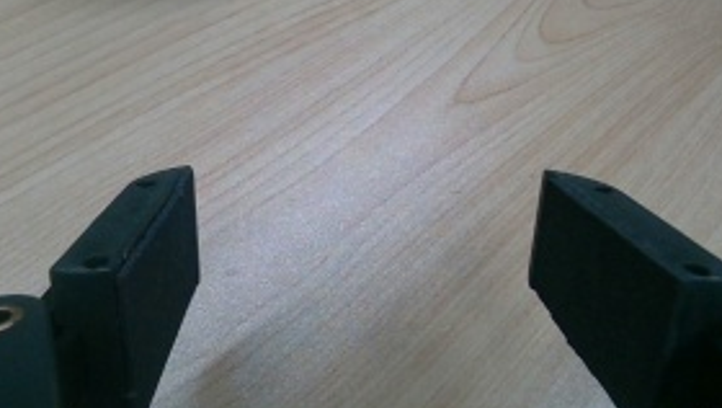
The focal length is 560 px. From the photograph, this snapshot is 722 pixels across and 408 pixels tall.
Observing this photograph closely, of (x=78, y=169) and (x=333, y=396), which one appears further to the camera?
(x=78, y=169)

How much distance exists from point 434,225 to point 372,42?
69 millimetres

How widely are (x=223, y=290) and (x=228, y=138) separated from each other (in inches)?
1.77

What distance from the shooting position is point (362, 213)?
141mm

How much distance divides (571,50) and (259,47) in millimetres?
102

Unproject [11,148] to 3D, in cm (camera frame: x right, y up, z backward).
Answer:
(-9.1, 1.4, -13.8)

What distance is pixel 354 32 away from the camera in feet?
0.592

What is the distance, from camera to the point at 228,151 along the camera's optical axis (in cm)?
14.6

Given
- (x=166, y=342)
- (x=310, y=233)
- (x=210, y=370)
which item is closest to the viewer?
(x=166, y=342)

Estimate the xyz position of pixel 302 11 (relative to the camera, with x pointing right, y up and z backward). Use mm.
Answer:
(-20, 64, -183)

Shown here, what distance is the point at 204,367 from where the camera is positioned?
11.4cm

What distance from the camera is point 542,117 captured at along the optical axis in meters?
0.167

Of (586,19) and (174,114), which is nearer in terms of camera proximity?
(174,114)

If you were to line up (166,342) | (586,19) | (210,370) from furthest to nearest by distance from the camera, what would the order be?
1. (586,19)
2. (210,370)
3. (166,342)

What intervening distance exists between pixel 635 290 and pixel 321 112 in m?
0.102

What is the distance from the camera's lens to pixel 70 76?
0.155 meters

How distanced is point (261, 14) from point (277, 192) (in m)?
0.073

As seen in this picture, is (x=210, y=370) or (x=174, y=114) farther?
(x=174, y=114)

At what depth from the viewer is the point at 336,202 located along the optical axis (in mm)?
141

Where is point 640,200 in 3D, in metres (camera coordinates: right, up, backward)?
(0.073, 0.001, -0.154)

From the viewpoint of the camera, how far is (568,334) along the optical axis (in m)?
0.092

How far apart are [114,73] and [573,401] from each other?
14.5 centimetres

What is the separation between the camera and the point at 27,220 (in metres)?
0.127
